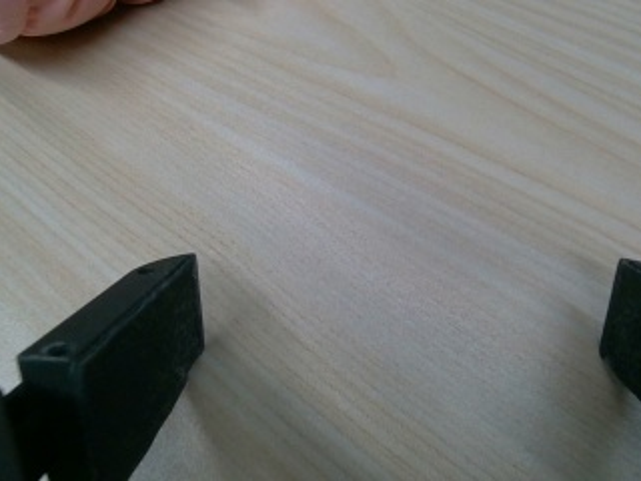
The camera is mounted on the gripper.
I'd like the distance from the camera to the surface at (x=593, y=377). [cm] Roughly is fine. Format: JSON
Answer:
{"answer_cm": 9}
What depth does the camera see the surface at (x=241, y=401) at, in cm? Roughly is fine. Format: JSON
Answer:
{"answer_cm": 9}
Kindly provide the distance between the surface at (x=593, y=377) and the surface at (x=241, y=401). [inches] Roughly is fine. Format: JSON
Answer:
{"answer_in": 3}
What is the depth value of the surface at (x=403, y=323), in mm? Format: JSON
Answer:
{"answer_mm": 100}
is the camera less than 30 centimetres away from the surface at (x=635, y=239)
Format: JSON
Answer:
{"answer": true}
